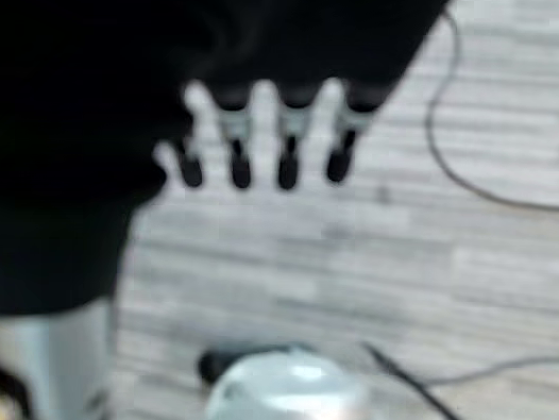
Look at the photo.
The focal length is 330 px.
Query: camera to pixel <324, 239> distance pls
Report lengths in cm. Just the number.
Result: 58.2
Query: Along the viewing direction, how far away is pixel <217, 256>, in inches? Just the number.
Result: 23.6
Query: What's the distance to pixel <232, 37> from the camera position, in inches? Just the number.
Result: 2.7
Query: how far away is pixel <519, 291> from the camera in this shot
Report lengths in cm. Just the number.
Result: 51.1
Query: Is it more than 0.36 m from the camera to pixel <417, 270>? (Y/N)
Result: Y
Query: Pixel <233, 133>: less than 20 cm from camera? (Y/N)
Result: Y
